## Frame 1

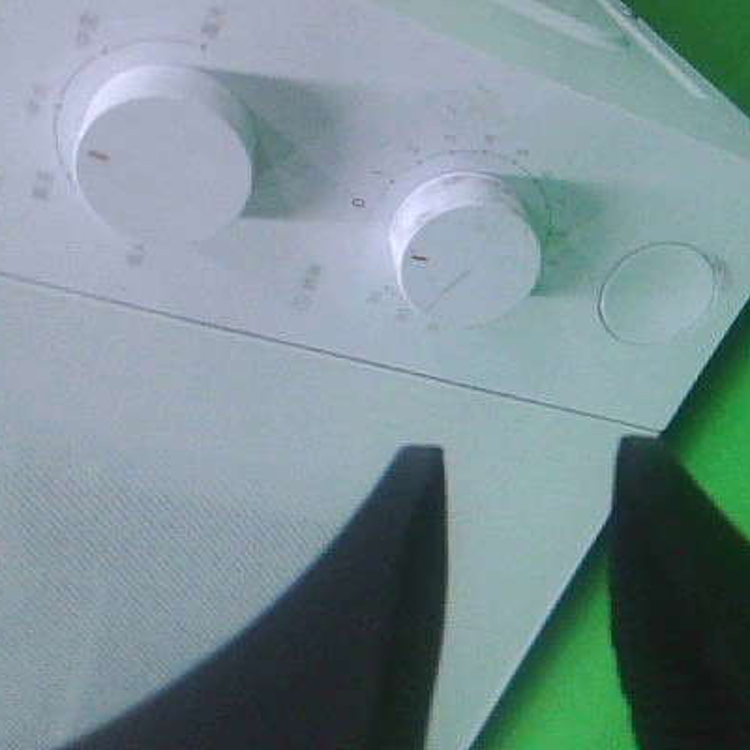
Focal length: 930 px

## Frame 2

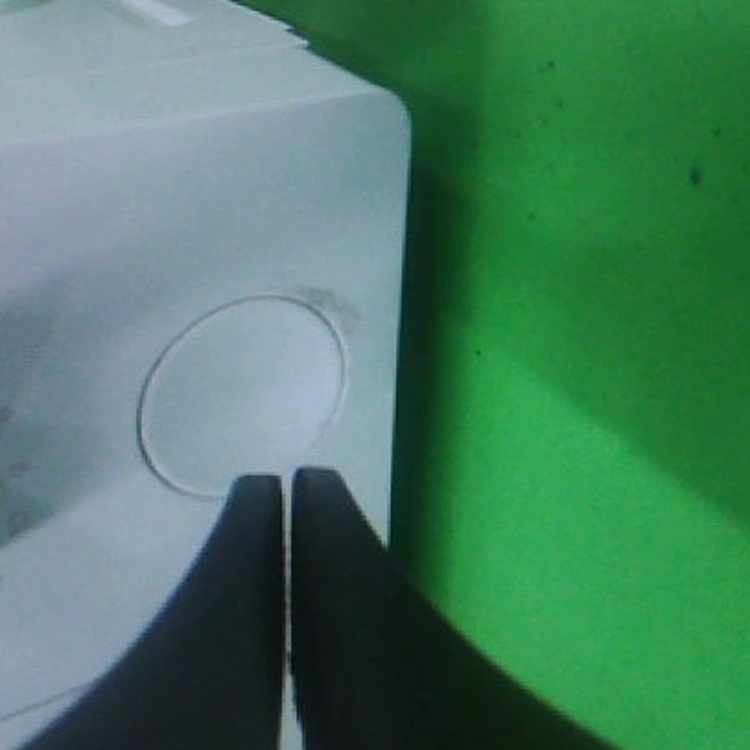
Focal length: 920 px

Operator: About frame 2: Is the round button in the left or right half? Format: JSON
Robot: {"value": "left"}
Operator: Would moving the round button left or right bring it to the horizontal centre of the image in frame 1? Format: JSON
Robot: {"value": "left"}
